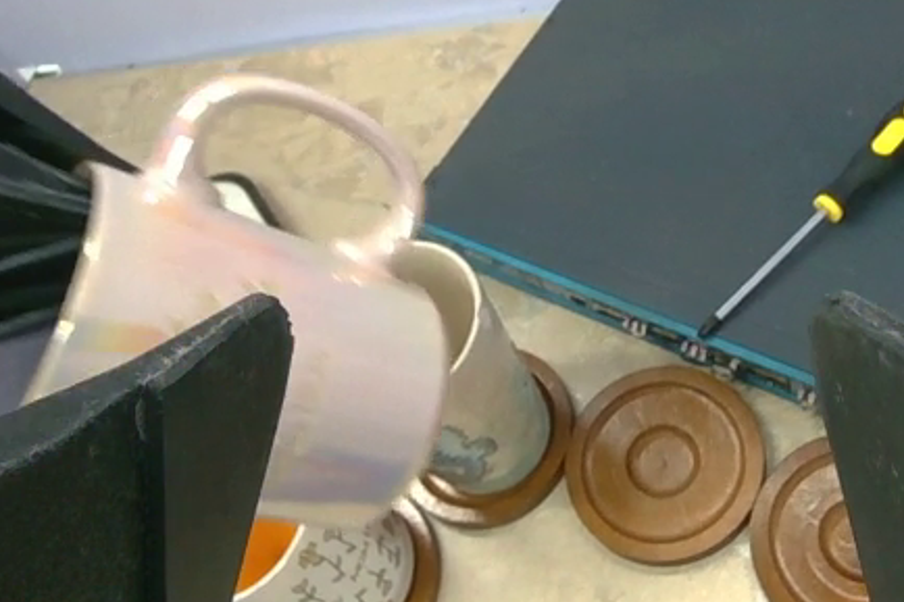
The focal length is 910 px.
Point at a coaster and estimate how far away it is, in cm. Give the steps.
Position in the image: (667, 457)
Opposite edges: (567, 465), (765, 465)
Apparent size = 765 - 567 = 198 px
Real size: about 10.7 cm
Depth = focal length * real size / apparent size = 910 * 10.7 / 198 = 49.2 cm
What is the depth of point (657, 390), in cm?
51.5
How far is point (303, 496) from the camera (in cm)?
26.1
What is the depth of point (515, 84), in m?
0.643
